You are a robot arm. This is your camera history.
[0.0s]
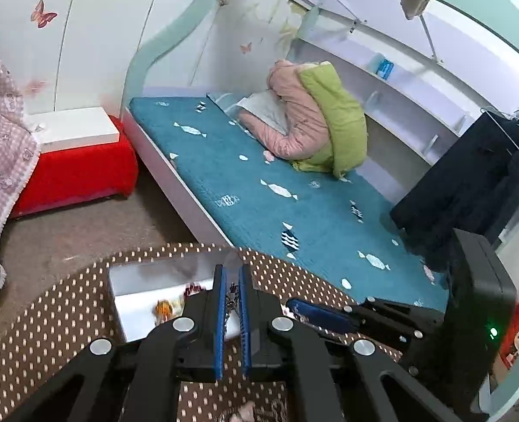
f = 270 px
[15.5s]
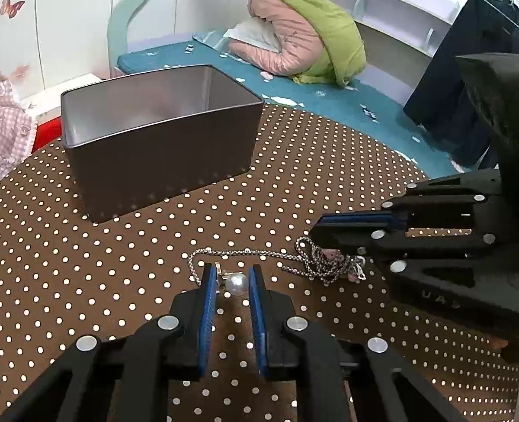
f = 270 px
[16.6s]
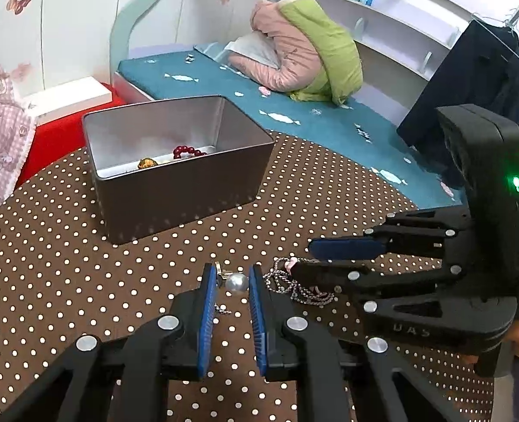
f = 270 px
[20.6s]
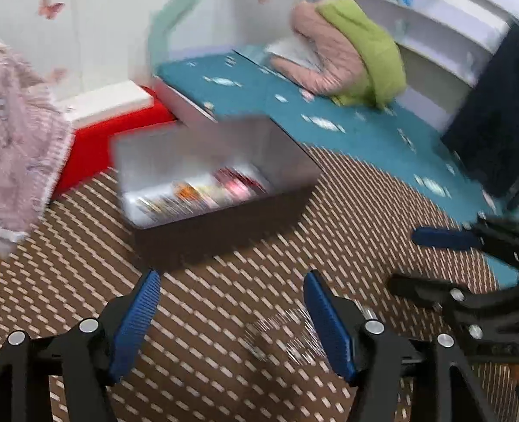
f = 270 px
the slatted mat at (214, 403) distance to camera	5.2 inches
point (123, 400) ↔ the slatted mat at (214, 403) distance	2.3 inches
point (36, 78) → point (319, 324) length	45.9 inches
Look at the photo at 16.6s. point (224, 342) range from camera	6.3 inches
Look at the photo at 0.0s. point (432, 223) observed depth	43.5 inches
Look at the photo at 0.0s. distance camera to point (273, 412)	9.0 inches
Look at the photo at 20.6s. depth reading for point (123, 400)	4.6 inches
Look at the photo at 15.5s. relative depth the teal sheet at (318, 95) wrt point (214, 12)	-7.9 inches
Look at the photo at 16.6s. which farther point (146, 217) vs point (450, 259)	point (146, 217)
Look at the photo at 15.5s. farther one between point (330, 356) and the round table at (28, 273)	the round table at (28, 273)
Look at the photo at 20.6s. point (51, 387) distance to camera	4.1 inches
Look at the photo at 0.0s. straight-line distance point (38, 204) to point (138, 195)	22.2 inches
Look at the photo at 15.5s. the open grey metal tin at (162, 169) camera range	6.8 inches
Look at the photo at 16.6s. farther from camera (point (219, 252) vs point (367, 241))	point (219, 252)
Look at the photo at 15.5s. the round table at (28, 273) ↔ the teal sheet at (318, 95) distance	48.9 inches
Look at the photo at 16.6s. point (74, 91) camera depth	36.0 inches
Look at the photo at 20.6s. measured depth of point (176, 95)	43.0 inches
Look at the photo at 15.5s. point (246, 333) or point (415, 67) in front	point (246, 333)
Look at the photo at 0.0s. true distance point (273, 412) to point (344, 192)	50.3 inches
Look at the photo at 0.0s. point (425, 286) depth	41.8 inches
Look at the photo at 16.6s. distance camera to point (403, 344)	7.4 inches
